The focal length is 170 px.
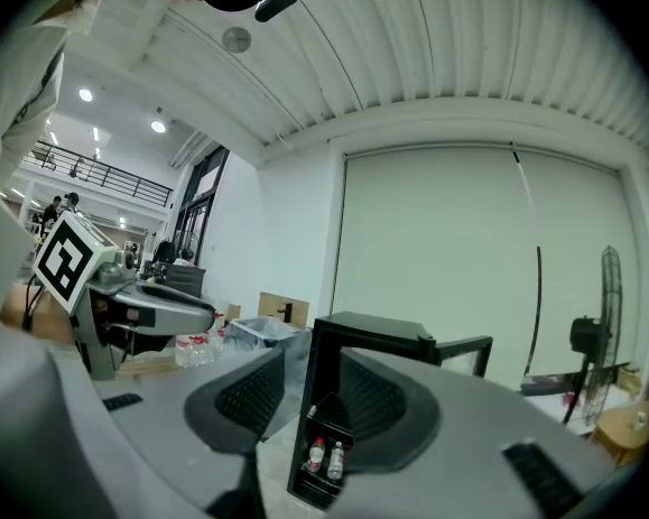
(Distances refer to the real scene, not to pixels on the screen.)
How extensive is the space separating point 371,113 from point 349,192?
0.807 m

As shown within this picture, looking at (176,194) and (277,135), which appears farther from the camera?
(176,194)

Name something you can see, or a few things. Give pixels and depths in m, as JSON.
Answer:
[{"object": "fridge", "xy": [373, 341], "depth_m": 0.463}]

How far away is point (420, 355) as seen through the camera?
38.7 cm

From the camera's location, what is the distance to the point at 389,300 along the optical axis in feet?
4.158

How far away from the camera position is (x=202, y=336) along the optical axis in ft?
3.493

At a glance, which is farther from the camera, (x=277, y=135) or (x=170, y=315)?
(x=277, y=135)

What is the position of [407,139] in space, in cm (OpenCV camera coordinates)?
(79.7, -113.0, 134.0)

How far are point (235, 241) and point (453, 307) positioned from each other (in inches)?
91.67

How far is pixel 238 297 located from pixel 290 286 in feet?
2.584

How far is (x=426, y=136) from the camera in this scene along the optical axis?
1.242 m

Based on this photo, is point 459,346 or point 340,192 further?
point 340,192

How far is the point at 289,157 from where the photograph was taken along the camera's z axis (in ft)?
5.929

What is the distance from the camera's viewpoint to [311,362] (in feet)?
1.723

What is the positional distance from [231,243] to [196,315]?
2.190m

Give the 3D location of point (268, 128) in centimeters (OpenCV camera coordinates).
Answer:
(-63.8, -156.5, 165.6)

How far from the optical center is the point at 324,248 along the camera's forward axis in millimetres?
1394

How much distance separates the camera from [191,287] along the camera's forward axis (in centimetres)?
158.4
